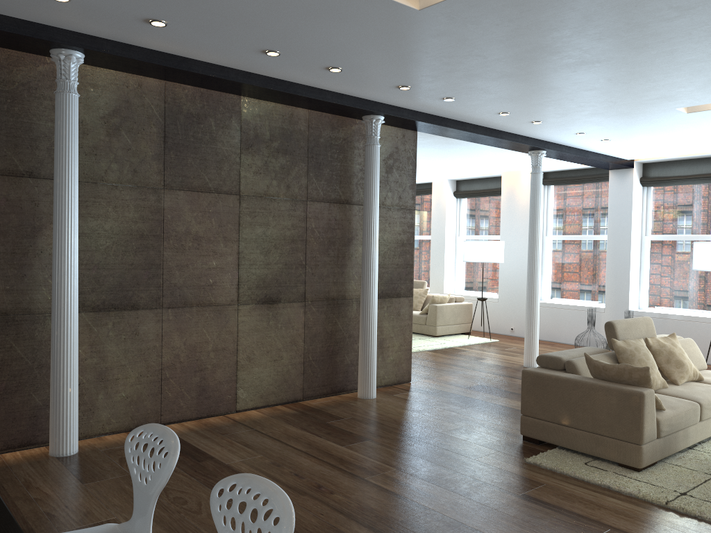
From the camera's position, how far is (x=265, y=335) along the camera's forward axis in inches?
230

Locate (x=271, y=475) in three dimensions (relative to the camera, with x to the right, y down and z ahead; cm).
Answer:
(-57, 141, 415)

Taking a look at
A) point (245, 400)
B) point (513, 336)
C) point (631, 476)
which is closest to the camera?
point (631, 476)

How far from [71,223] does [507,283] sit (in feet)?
27.9

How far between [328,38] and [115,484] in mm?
3287

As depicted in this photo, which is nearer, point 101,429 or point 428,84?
point 101,429

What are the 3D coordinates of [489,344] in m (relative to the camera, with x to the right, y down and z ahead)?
(2.23, 1.30, 10.23)

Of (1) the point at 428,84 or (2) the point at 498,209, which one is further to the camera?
(2) the point at 498,209

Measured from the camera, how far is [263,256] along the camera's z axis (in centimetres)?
580

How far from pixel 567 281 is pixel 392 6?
8.14 metres

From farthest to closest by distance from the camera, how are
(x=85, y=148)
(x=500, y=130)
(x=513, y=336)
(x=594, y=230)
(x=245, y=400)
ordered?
(x=513, y=336) → (x=594, y=230) → (x=500, y=130) → (x=245, y=400) → (x=85, y=148)

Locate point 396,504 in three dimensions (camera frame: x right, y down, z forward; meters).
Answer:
(0.24, 1.44, 3.71)

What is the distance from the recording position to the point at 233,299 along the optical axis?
5613 millimetres

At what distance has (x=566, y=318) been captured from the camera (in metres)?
10.5

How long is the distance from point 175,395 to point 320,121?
2966mm

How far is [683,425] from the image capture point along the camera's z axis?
4686mm

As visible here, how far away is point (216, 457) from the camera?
4.48 metres

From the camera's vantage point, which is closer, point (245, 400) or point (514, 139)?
point (245, 400)

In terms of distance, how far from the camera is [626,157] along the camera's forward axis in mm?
9182

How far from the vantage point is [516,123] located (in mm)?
6983

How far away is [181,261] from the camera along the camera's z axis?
17.3 ft

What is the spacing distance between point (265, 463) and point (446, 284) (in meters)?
8.67

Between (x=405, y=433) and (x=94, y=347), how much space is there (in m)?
2.61
